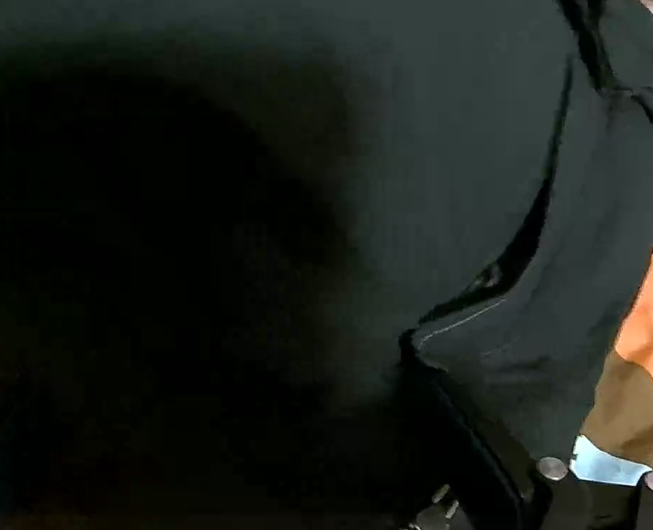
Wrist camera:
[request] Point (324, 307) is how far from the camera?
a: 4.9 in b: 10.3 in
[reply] a: 4.9 in
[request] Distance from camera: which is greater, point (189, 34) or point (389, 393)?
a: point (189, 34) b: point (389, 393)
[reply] b: point (389, 393)
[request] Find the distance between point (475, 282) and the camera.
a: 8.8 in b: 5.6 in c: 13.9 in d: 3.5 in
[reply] b: 5.6 in
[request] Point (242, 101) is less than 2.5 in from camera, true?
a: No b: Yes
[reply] a: No
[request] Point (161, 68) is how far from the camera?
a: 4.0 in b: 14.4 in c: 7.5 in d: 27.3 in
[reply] a: 4.0 in
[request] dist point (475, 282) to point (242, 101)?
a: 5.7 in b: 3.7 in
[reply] b: 3.7 in
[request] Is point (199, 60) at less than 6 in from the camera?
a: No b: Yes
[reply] b: Yes
